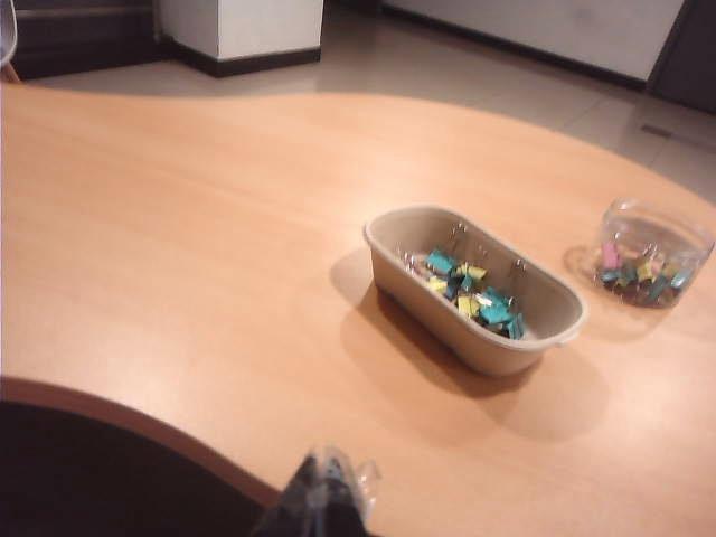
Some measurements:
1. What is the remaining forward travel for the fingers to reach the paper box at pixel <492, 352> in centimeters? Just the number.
21.4
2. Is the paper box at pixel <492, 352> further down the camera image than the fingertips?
no
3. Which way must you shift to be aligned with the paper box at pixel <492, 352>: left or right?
right
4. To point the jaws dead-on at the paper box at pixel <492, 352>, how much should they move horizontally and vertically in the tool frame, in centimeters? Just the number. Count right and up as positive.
(9.3, -13.9)
